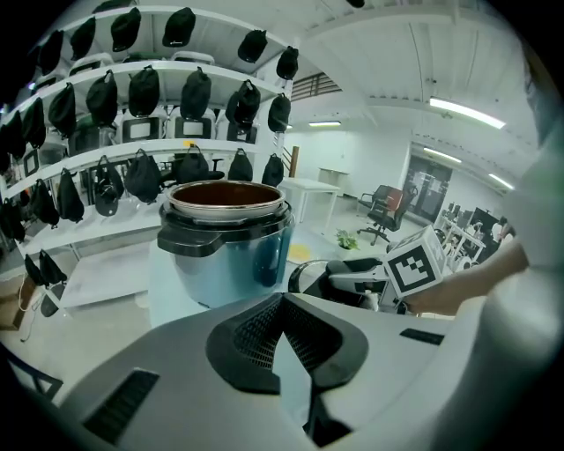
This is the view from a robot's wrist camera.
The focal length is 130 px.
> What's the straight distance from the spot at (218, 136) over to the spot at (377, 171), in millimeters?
Roughly 4033 mm.
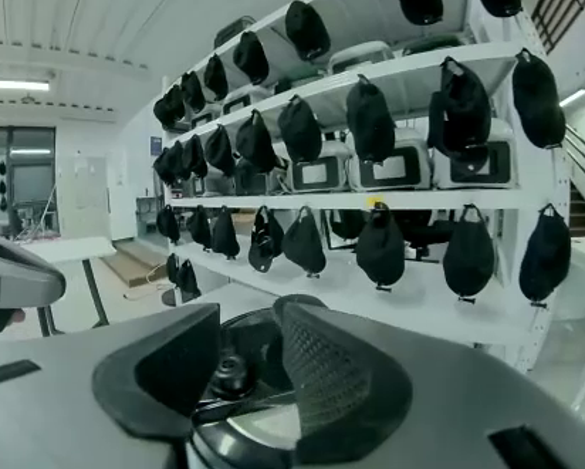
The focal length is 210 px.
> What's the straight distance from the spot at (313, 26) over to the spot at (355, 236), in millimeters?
Roughly 1864 mm.
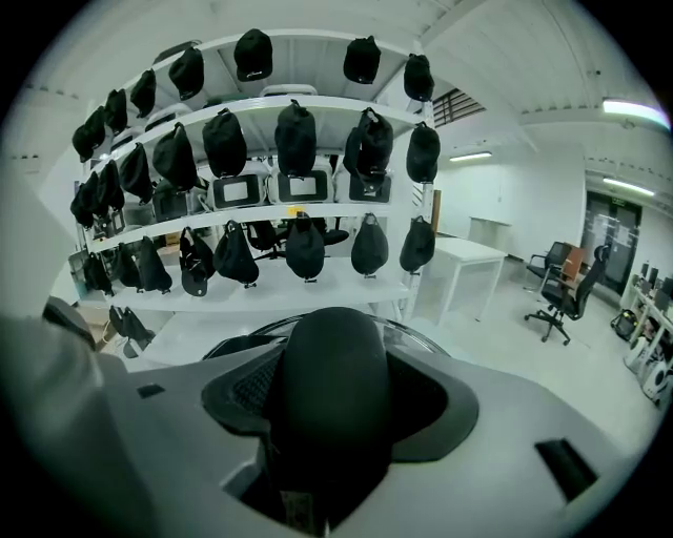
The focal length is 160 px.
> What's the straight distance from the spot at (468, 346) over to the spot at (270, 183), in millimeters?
Roughly 1892 mm.
